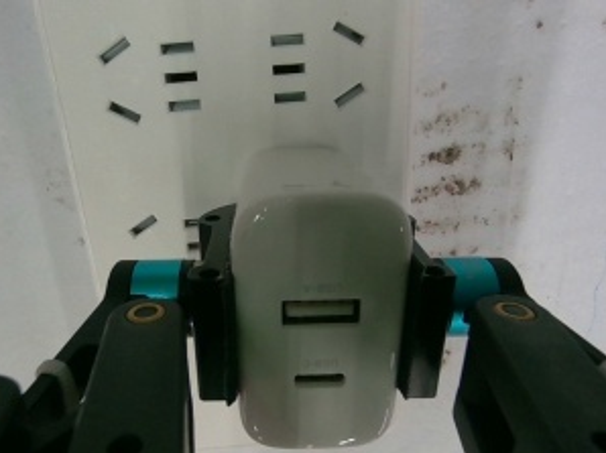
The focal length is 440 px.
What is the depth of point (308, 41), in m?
0.101
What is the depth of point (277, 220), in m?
0.077
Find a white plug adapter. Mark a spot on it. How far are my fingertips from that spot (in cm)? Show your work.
Where the fingertips would meet: at (294, 269), depth ≈ 11.2 cm
White plug adapter: at (322, 238), depth ≈ 7.8 cm
Ahead = object depth - fingertip depth = 7.8 - 11.2 = -3.4 cm
Right of the fingertips ≈ 0.2 cm
Down from the fingertips ≈ -0.7 cm
Straight-line distance = √(ahead² + right² + down²) = √((-3.4)² + 0.2² + (-0.7)²) = 3.5 cm
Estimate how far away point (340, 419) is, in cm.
9.1
